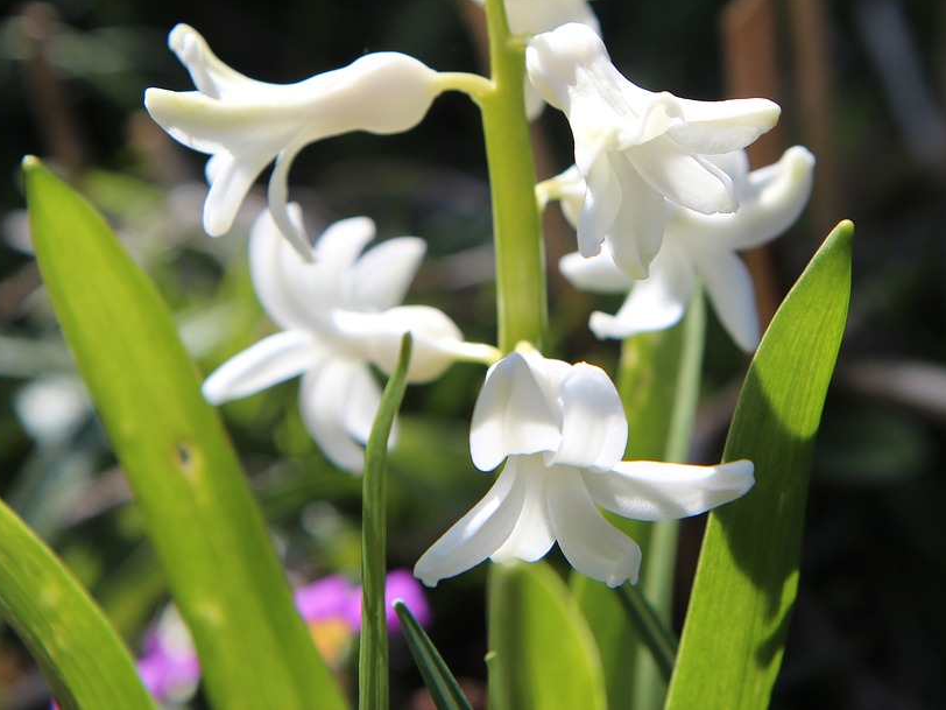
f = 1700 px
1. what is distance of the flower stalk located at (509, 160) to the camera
Estimated at 227 millimeters.
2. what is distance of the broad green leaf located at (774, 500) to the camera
Estimated at 222 millimeters.
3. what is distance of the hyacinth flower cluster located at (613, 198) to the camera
Estimated at 209 millimeters.
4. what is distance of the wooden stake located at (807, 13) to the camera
Estimated at 483 millimeters.
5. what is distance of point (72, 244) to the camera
Estimated at 249 millimeters.
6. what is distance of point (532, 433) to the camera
Estimated at 208 millimeters.
